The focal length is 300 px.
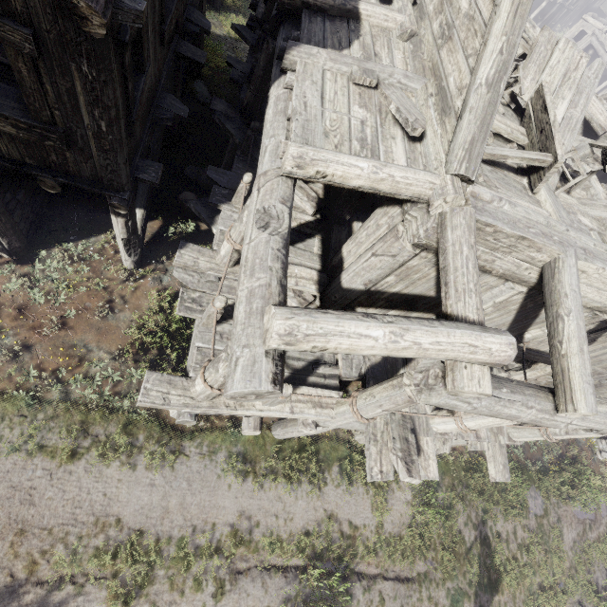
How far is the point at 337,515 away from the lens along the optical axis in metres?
7.17

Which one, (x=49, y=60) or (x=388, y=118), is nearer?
(x=49, y=60)

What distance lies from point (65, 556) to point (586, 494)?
1568 centimetres

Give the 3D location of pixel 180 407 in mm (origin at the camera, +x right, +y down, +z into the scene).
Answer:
(-1821, 1540, 4500)

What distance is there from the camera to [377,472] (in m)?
5.23

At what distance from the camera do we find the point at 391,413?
581cm

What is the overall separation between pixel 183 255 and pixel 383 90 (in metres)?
4.33

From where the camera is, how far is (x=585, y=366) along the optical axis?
4227 mm

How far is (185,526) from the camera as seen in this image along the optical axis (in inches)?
234

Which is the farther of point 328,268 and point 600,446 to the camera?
point 600,446

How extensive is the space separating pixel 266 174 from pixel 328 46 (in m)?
2.96

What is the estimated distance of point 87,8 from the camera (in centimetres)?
279

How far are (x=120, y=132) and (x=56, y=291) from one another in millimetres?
4286

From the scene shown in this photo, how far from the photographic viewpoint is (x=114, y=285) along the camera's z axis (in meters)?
7.20

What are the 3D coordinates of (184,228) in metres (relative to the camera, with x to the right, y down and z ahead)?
(-3.22, -2.04, 8.22)

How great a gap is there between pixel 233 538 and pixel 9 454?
4391mm

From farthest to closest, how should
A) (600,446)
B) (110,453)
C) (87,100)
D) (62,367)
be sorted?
1. (600,446)
2. (62,367)
3. (110,453)
4. (87,100)

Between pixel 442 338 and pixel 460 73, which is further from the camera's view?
pixel 460 73

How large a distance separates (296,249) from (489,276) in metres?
3.67

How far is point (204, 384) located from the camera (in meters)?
3.99

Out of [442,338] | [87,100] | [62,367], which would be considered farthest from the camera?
[62,367]

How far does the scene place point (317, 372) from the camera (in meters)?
5.57

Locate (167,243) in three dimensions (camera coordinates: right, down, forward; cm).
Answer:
(-361, -160, 805)
